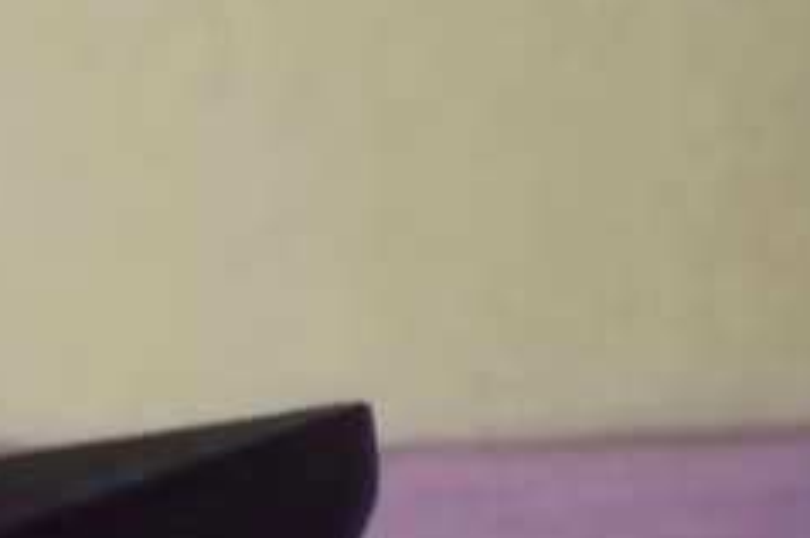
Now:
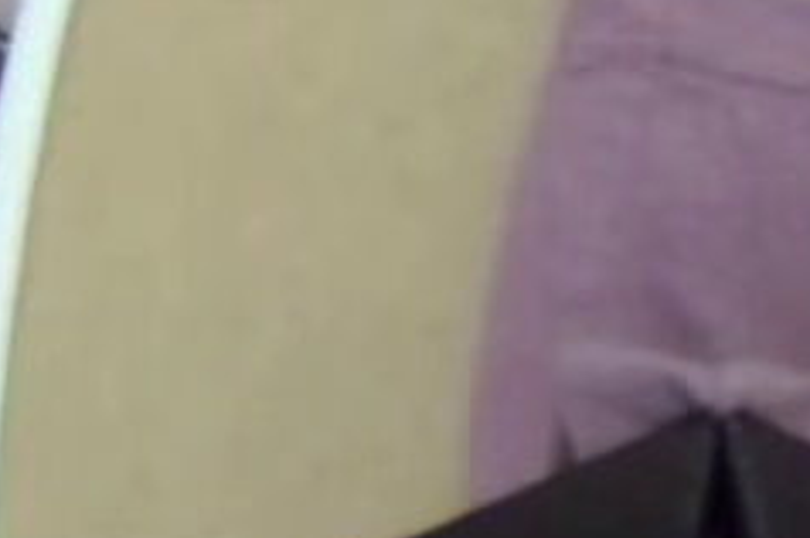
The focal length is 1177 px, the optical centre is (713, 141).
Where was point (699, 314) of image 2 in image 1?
out of view
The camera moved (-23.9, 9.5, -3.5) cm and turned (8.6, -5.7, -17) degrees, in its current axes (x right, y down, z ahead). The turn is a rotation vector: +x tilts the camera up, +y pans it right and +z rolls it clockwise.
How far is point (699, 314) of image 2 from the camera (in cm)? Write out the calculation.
Match in image 1: out of view, so can't triangulate
Depth ≈ 28.1 cm
